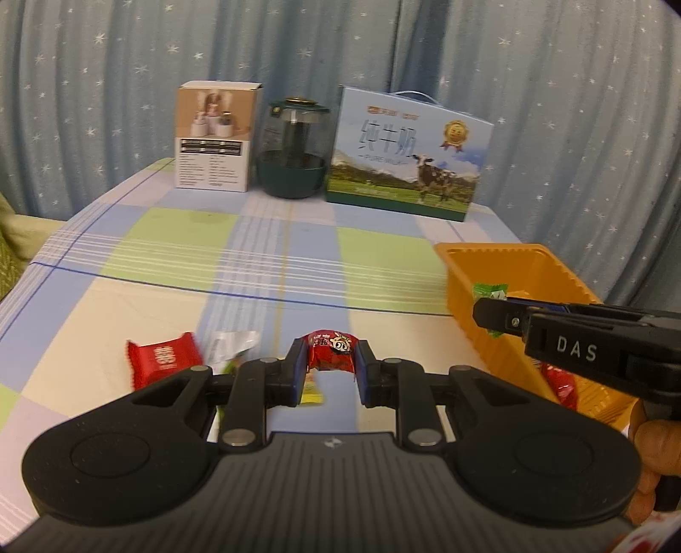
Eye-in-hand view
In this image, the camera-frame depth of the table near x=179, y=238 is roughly thirty-nine centimetres.
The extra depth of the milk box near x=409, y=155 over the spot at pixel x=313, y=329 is twenty-one centimetres.
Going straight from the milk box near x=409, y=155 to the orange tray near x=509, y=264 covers twenty-five centimetres.
